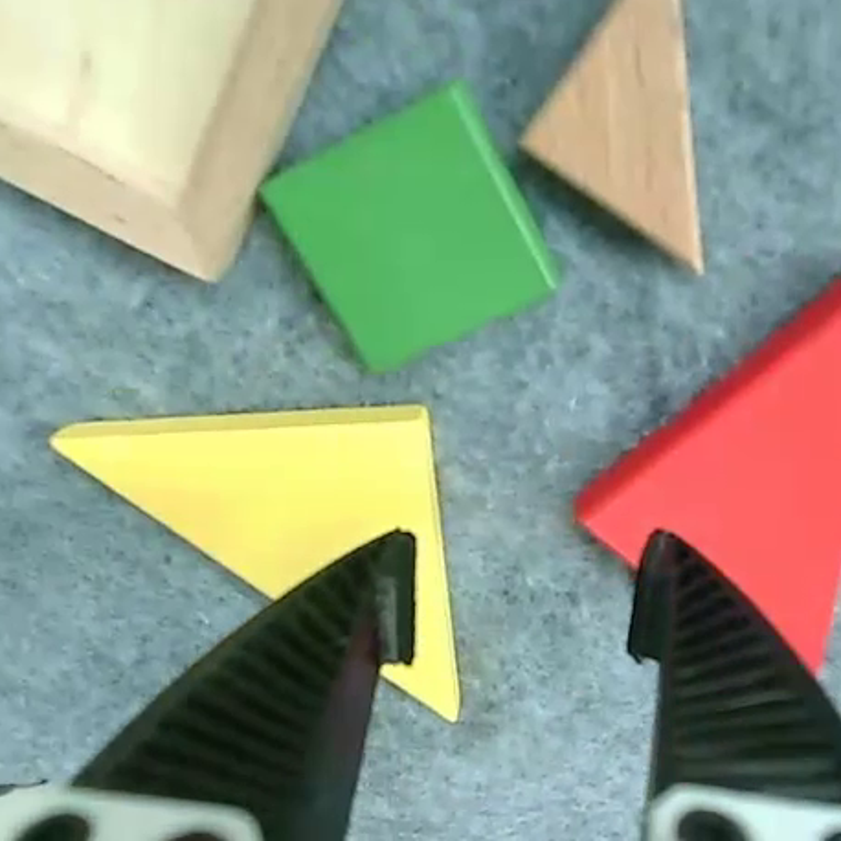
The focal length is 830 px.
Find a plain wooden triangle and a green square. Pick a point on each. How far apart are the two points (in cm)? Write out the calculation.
Plain wooden triangle: at (636, 114), depth ~ 11.7 cm
Green square: at (410, 223), depth ~ 12.6 cm
Gap across the image ~ 3.5 cm
Depth gap = 12.6 - 11.7 = 0.9 cm
Straight-line distance = sqrt(gap across the image**2 + depth gap**2) = sqrt(3.5**2 + 0.9**2) = 3.6 cm
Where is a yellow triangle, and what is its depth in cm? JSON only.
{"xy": [296, 483], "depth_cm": 14.9}
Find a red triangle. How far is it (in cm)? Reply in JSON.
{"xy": [764, 458], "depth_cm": 14.4}
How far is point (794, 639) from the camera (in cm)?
16.4
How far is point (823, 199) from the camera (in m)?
0.130
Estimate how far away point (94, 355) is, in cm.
14.9
